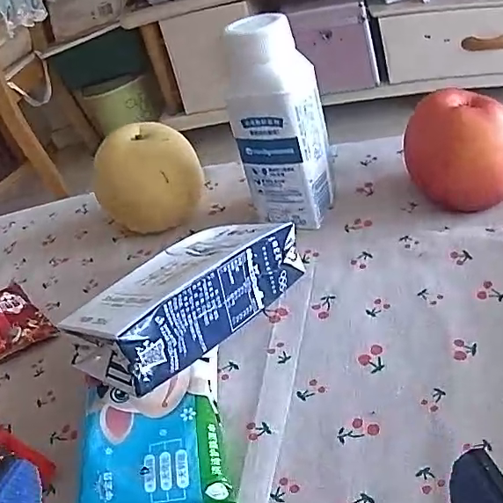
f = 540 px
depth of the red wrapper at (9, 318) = 340 mm
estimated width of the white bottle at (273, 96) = 55 mm
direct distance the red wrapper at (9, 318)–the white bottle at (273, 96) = 222 mm
